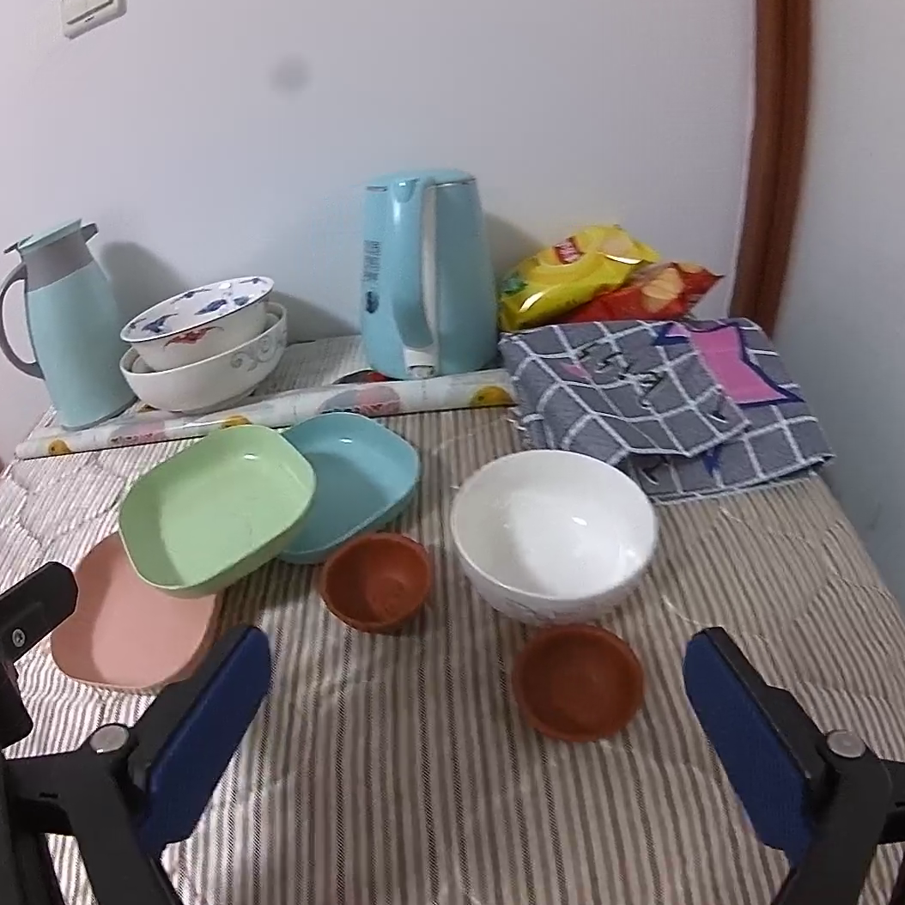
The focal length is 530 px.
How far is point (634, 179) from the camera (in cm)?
54.5
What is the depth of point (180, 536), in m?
0.344
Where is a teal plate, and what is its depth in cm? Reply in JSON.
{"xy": [364, 466], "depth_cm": 42.9}
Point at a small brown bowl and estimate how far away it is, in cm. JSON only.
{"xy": [373, 582], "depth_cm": 34.3}
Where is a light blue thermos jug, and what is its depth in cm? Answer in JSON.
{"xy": [69, 295], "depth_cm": 42.8}
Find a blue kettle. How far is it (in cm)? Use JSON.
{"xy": [426, 261], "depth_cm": 41.6}
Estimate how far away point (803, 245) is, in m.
0.520
